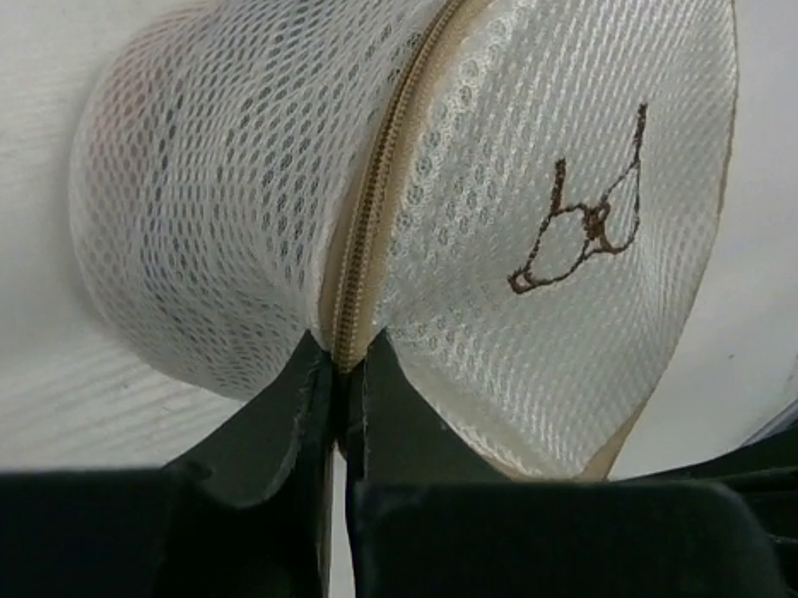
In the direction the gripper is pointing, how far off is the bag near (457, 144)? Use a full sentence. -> In the gripper's forward direction, the gap from the tips to the bag near (457, 144) measures 1.2 centimeters.
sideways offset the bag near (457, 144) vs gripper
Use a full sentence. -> The TCP must translate sideways to align with the bag near (457, 144), by 1.9 centimeters right.
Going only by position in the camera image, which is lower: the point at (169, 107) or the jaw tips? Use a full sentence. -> The jaw tips are lower in the camera image.
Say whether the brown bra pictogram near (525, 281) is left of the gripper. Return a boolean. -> False
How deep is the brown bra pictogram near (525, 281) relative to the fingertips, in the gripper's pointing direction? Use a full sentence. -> The fingertips would draw level with the brown bra pictogram near (525, 281) after a forward move of 1.2 centimeters.
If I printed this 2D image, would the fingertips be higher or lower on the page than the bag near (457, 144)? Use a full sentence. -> In the 2D image, the fingertips appear lower than the bag near (457, 144).
